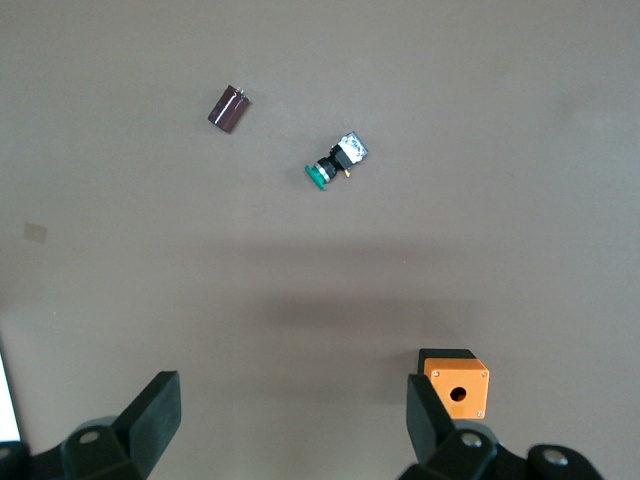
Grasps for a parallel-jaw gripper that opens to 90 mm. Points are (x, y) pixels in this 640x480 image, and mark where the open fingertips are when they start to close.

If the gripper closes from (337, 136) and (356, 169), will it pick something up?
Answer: Yes

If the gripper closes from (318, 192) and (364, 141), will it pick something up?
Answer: Yes

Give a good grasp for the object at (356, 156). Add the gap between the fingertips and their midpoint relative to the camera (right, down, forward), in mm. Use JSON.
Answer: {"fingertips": [[323, 144], [352, 181]], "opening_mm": 62, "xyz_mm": [20, -103, 510]}

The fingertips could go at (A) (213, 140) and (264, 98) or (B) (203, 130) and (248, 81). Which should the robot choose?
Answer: B

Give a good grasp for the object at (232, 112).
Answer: [[213, 98], [247, 122]]

